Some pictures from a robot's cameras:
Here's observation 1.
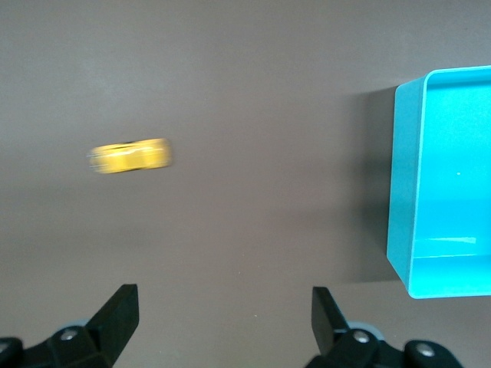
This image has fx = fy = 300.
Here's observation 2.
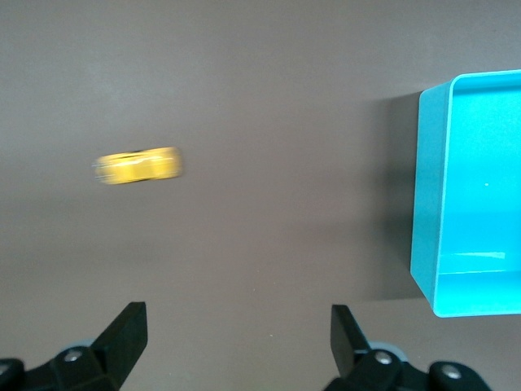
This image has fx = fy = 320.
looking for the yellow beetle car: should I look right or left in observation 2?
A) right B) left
B
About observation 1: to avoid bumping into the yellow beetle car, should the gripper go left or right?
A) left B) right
B
